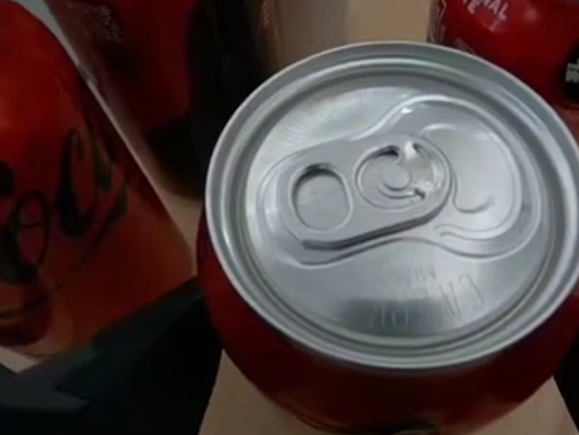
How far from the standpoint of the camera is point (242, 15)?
14.4cm

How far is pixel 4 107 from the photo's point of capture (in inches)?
3.79

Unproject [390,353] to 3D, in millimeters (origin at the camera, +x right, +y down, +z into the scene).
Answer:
(13, 18, 67)

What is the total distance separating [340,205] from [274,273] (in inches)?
0.53

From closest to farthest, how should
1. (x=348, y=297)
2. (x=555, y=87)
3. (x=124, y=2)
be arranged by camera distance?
(x=348, y=297) < (x=555, y=87) < (x=124, y=2)

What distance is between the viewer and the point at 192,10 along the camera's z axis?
13.3cm

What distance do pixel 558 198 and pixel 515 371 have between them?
2.6 centimetres

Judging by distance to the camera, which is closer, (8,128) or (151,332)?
(151,332)

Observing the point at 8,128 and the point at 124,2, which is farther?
the point at 124,2

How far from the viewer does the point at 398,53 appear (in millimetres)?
87

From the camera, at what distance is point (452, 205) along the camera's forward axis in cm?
7.5

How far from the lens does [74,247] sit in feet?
0.41

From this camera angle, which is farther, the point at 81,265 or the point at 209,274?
the point at 81,265

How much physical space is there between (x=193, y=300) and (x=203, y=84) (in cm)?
8.4

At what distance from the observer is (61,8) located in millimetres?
138

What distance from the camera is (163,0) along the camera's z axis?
12.7 centimetres

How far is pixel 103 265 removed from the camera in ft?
0.45

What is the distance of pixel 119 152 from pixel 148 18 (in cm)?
3.4

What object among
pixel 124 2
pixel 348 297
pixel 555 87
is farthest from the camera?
pixel 124 2

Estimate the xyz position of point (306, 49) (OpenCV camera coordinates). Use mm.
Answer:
(8, -76, 234)

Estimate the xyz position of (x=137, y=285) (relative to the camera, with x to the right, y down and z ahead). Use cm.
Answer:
(-4.4, 2.0, 15.7)
